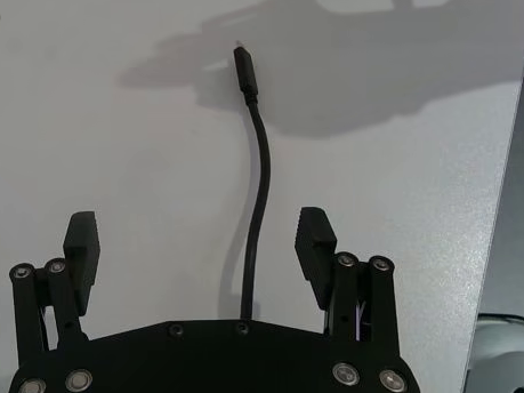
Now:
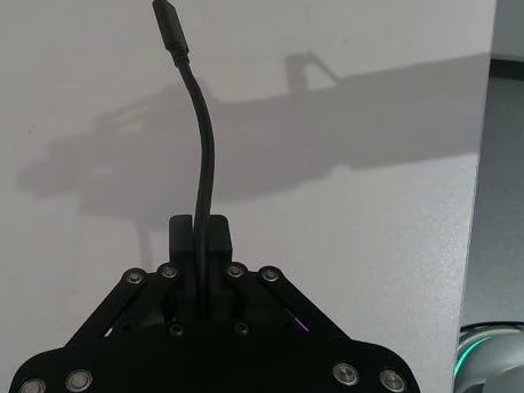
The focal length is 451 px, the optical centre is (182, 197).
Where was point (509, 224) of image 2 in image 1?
[516, 222]
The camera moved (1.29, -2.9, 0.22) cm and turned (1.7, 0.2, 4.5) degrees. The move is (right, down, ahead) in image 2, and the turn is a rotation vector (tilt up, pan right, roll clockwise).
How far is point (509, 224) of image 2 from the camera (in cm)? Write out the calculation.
Same point in image 1: (516, 222)
Lens distortion: small
Without the rotation = (516, 222) rotated by (-1.7, -0.2, -4.5) degrees = (515, 209)
Shift in y = 209 - 224 = -15 px
Pixels from centre = 209 - 197 = 12 px
Depth = (focal length * move down - pixels from centre * move ahead) / shift = (451 * (-2.9) - 12 * 0.22) / (-15) = (-1307.9 - 2.64) / (-15) = -1310.54 / (-15) = 87.4 cm
